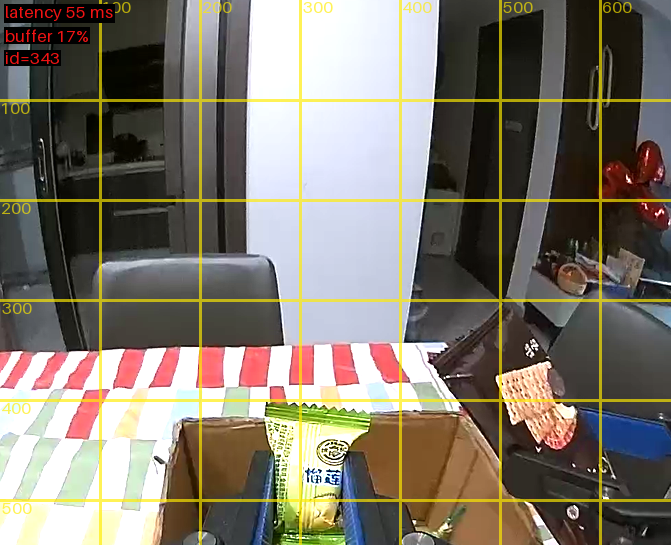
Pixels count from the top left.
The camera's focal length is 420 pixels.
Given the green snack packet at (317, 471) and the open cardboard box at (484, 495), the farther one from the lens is the open cardboard box.
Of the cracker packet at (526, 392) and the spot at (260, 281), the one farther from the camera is the spot at (260, 281).
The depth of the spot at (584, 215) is 92.4 in.
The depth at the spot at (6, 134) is 47.0 in.
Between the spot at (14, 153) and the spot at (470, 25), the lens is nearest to the spot at (14, 153).
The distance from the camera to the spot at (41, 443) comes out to 16.3 in.
